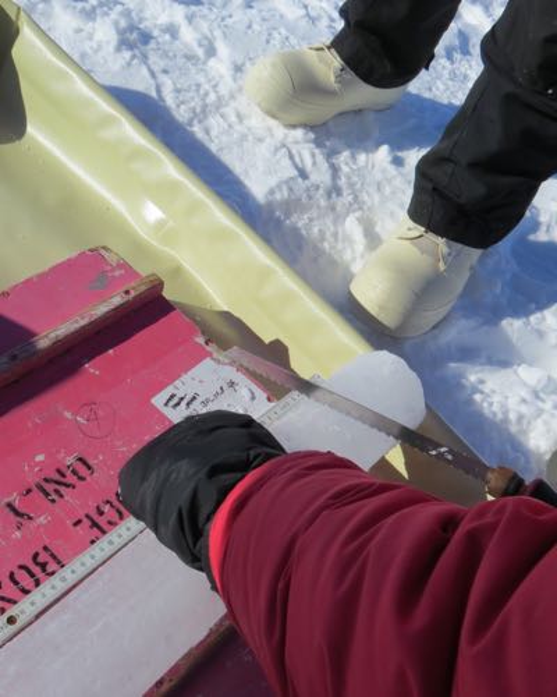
Prompt: How far away does the black glove sit from the point where this was shot?
(A) 7ft (B) 3ft
Response: B

Prompt: I need to know: is the handsaw over 10ft from the camera?
(A) Yes (B) No
Response: B

Prompt: Which is the far one, the surface at column 510, row 134 or the white boot at column 312, row 87?
(A) the white boot at column 312, row 87 (B) the surface at column 510, row 134
Response: A

Prompt: What's the distance to the surface at column 521, row 149 from the camera position?
(A) 4ft (B) 1ft (C) 2ft
Response: A

Prompt: Give me the depth of the surface at column 443, row 213.
(A) 5ft (B) 9ft
Response: A

Prompt: Give the 3D distance separating the black glove at column 192, row 477 and the white boot at column 312, row 87.
(A) 7ft (B) 3ft (C) 5ft
Response: B

Prompt: I need the actual distance from the surface at column 6, row 251 to the surface at column 443, row 213, not the on-screen one. Roughly is fine.
Response: 2ft

